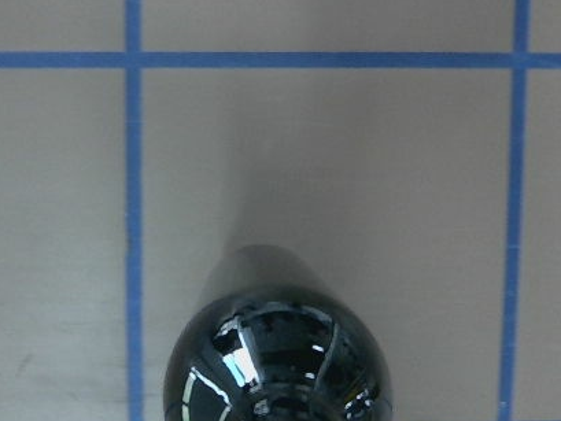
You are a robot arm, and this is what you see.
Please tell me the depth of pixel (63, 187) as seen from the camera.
38.5 cm

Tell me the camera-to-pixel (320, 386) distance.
18.5 cm

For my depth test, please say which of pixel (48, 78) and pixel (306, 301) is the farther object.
pixel (48, 78)

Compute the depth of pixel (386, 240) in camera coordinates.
41.0 cm

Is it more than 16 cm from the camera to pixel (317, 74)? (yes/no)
yes

